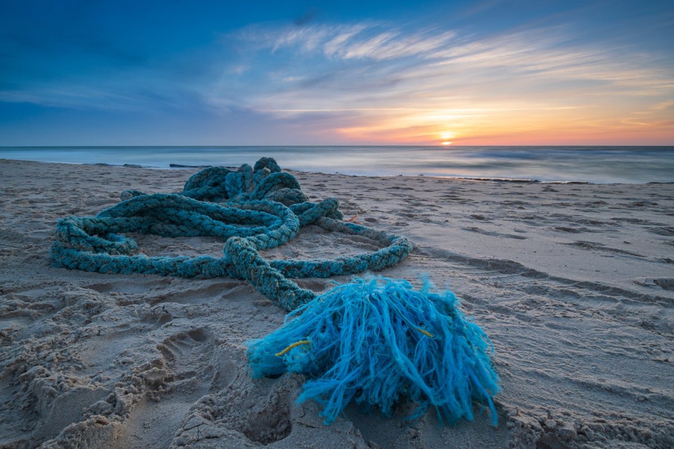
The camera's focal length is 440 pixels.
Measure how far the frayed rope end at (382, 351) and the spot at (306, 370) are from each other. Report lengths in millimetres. 158 millimetres
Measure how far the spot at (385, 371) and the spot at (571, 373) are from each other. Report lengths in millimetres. 483 millimetres
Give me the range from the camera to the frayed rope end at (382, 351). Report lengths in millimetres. 844 millimetres
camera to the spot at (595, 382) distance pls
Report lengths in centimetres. 97 centimetres
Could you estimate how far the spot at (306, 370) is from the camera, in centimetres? 88 centimetres
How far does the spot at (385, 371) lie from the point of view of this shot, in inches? 33 inches
